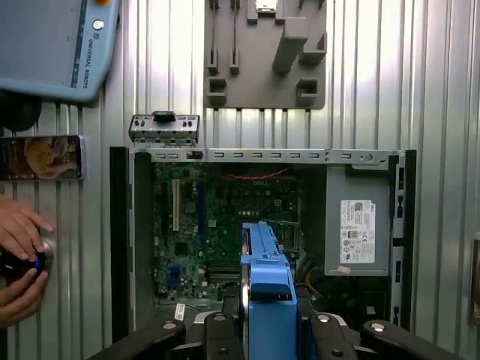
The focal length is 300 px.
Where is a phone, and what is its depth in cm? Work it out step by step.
Location: (40, 157)
Edge pixels: (40, 136), (41, 179)
Apparent size = sqrt((41 - 40)**2 + (179 - 136)**2) = 43 px
Physical size ~ 7.6 cm
Distance = focal length * physical size / apparent size = 300 * 7.6 / 43 = 53.0 cm
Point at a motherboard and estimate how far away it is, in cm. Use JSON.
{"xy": [218, 226], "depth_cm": 50.7}
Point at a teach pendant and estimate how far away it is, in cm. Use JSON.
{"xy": [52, 45], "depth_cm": 48.5}
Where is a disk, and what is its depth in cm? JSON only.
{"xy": [268, 278], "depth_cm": 13.8}
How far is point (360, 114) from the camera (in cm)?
51.5
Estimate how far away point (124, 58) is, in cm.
51.5
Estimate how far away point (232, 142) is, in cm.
51.8
